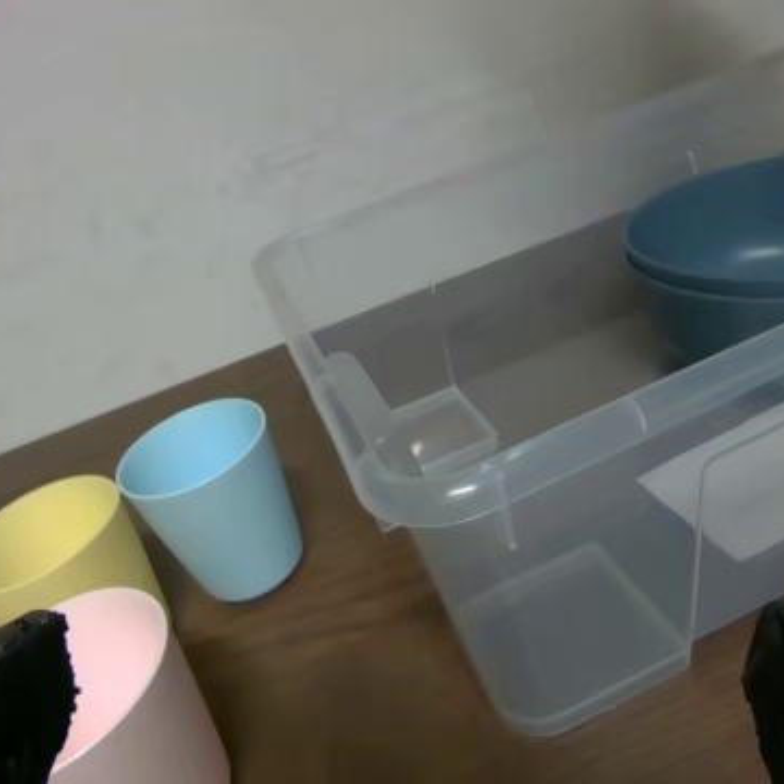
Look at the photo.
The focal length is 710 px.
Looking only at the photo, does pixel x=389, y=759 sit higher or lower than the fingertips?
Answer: In the photo, pixel x=389, y=759 appears lower than the fingertips.
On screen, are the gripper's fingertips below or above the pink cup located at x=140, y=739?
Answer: In the photo, the gripper's fingertips are above the pink cup located at x=140, y=739.
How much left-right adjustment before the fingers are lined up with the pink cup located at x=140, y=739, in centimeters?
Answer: From here, 7.8cm to the left.
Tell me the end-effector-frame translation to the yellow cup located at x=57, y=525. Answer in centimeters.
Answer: Move the gripper 16.6cm to the left, 13.9cm down and 21.2cm forward.
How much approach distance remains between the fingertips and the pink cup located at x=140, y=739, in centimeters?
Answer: 7.7cm or so.
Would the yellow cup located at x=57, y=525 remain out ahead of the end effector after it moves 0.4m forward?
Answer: no
